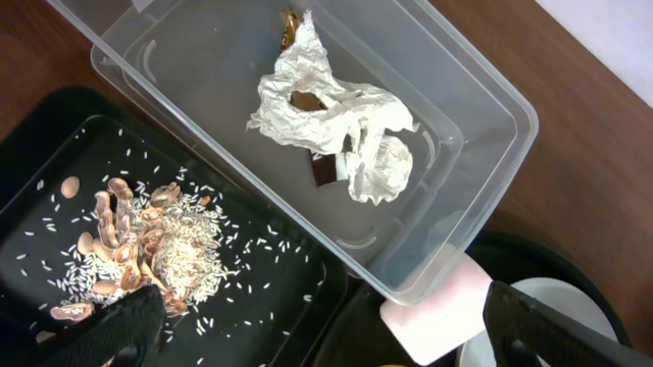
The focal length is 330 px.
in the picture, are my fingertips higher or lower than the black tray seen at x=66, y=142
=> lower
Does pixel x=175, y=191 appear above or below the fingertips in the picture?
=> above
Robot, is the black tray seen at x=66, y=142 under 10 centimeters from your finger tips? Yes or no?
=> no
